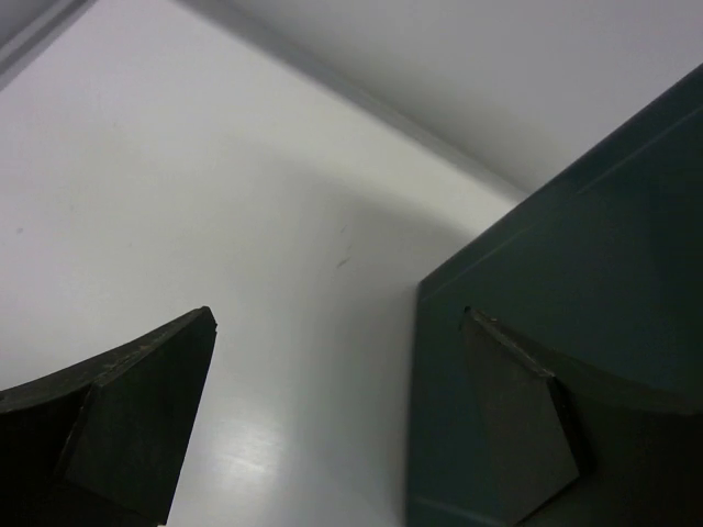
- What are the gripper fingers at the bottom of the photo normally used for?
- They are used for grasping and holding objects.
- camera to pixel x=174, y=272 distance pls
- around 15.0 inches
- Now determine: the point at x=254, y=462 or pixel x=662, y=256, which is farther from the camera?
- the point at x=254, y=462
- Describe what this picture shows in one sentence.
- Two dark gripper fingers reach in over a smooth white surface, with a large dark green flat-sided object on the right and a pale upright surface behind.
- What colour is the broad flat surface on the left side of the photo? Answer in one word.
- White
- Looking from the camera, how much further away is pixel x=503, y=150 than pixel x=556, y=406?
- around 21.4 inches
